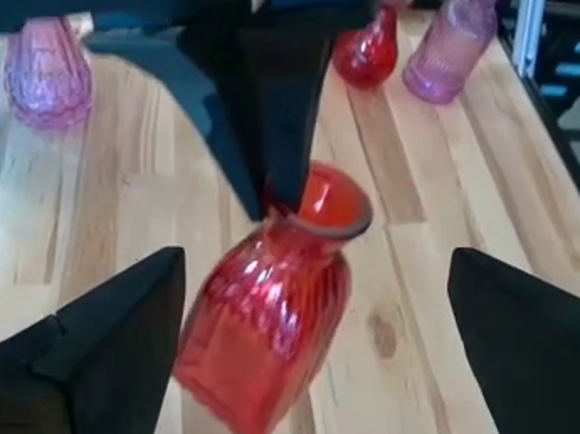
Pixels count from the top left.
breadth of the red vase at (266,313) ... 48 millimeters
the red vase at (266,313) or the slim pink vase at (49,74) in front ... the red vase
